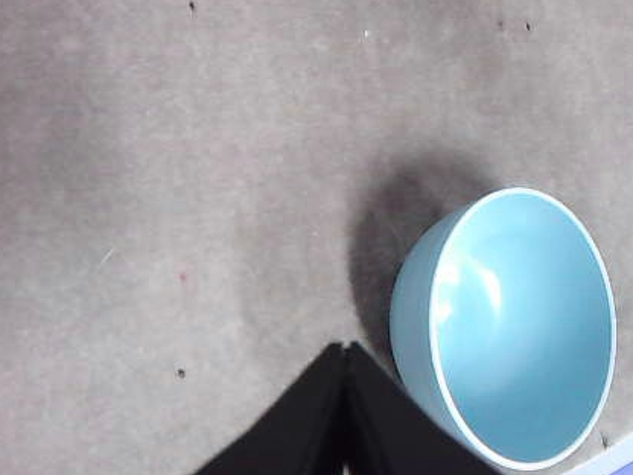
Left of the end effector or right of it, where's the blue bowl at (502,315)?
Right

How far forward must the end effector still travel before its fingertips draw even with the blue bowl at (502,315)?
21.1 centimeters

